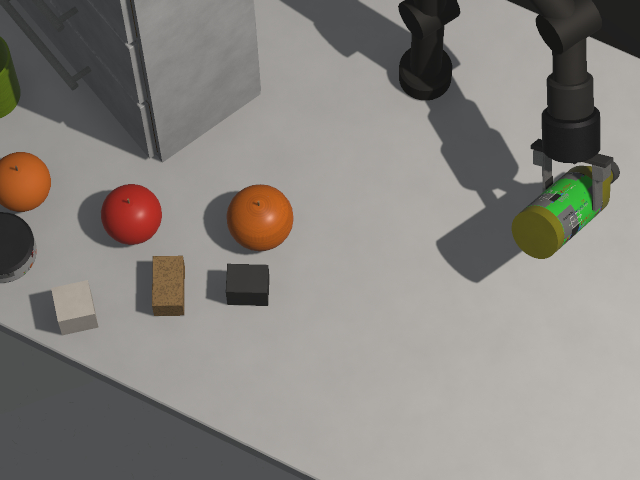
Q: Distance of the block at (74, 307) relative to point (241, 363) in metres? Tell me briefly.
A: 0.22 m or so.
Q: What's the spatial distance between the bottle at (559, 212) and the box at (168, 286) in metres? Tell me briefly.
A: approx 0.49 m
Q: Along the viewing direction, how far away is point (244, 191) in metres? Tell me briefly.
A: Maybe 2.87 m.
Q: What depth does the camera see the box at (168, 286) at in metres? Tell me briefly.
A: Roughly 2.86 m.
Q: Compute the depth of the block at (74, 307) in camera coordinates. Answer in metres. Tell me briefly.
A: 2.84 m or so.
